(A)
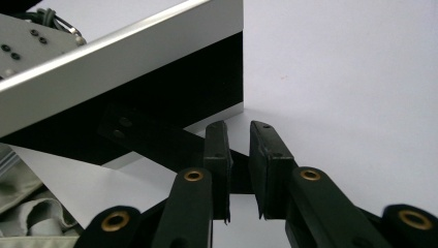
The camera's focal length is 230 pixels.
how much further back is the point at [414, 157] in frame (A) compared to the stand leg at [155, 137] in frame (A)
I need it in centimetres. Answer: 4.5cm
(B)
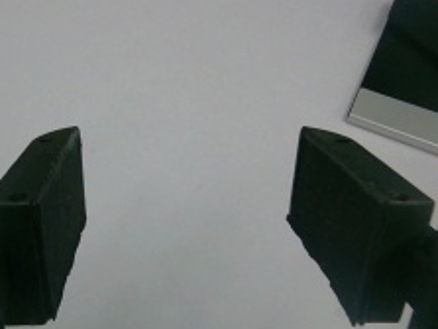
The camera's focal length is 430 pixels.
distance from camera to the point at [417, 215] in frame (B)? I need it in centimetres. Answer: 8.0cm
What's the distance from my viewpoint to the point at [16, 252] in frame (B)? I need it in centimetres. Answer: 7.3cm
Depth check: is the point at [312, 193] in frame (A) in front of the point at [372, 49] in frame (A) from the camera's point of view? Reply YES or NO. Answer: YES
